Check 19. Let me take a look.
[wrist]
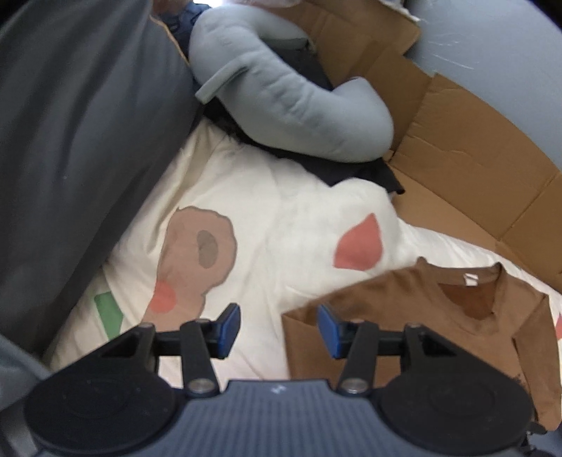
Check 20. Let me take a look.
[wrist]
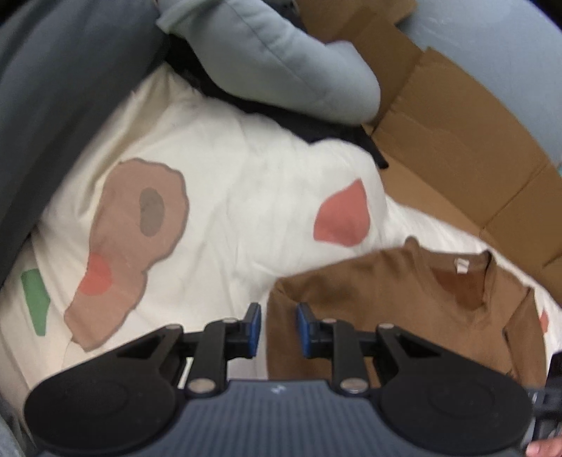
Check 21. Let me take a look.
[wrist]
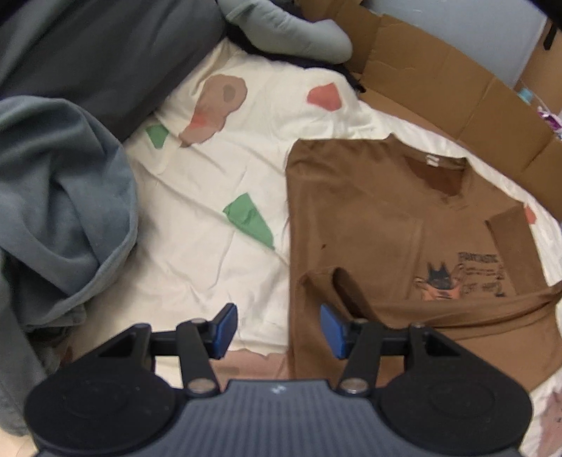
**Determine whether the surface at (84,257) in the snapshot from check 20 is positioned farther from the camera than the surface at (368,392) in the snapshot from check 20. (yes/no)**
yes

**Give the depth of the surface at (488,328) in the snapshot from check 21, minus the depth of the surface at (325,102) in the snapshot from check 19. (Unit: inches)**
1.7 inches

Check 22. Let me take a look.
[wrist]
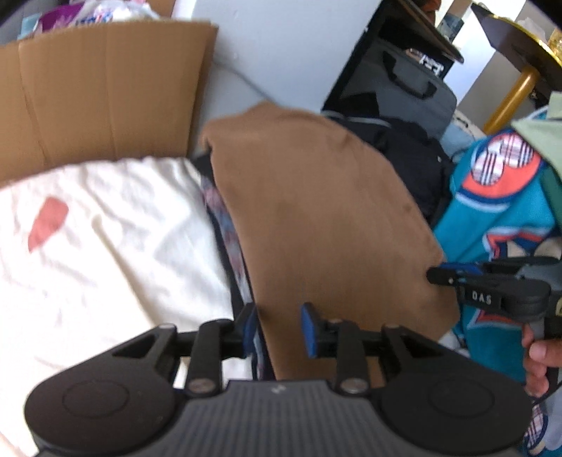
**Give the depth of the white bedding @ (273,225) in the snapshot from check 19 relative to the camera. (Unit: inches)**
9.6 inches

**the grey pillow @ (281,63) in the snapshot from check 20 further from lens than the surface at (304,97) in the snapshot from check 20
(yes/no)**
no

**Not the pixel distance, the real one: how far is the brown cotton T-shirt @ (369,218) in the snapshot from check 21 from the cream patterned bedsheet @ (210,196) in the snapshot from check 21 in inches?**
7.6 inches

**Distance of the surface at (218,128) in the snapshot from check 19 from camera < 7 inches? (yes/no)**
no

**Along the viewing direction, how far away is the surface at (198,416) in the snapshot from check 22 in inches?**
1.8 inches

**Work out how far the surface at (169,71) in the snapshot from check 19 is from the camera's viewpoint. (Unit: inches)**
7.2 inches

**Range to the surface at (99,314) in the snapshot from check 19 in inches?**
8.3 inches

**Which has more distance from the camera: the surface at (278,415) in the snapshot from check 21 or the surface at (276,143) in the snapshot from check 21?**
the surface at (276,143) in the snapshot from check 21

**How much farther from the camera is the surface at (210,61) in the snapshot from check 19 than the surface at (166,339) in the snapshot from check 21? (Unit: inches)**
4.3 inches

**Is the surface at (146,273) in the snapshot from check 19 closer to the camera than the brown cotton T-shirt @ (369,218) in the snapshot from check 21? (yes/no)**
yes

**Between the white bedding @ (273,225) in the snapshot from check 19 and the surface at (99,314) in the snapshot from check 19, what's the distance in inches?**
8.0 inches

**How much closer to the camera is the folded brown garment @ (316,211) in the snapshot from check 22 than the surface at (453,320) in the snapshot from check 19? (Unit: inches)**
1.5 inches

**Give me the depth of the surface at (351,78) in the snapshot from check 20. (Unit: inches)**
8.1 inches

